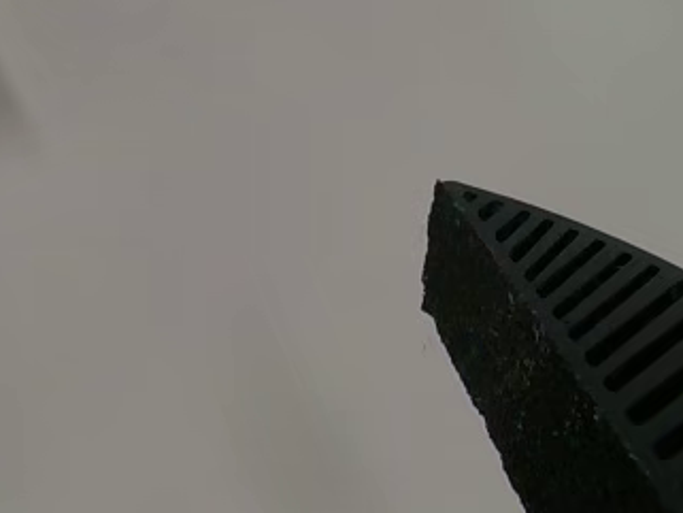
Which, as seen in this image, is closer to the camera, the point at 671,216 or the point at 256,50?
the point at 256,50

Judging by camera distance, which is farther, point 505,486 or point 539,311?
point 505,486

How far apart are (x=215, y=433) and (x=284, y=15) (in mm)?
179

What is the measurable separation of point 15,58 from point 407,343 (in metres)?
0.202

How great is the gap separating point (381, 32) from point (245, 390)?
17.1 cm

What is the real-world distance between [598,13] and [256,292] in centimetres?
23.4

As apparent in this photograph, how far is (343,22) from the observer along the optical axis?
1.229 feet

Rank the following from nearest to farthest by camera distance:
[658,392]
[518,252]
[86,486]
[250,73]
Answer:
[658,392] → [518,252] → [86,486] → [250,73]

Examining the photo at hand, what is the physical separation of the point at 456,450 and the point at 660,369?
30.3 cm

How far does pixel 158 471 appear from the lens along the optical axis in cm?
31.8

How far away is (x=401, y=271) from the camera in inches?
14.72

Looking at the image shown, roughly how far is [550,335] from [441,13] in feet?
1.089

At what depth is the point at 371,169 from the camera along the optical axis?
1.223 ft

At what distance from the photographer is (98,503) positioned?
30.7cm

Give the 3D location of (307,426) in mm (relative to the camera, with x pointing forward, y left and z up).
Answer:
(347, 15, -69)

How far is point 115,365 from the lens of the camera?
315 millimetres

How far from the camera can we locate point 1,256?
301 mm

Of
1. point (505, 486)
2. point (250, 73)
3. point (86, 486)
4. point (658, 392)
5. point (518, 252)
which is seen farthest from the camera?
point (505, 486)

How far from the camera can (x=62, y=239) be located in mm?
312

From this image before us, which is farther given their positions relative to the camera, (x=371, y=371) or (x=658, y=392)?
(x=371, y=371)

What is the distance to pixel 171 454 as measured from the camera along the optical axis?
32.1cm

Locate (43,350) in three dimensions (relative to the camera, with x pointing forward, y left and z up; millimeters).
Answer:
(305, 112, -36)

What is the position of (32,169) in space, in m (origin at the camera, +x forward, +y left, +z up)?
(0.309, 0.119, 0.034)
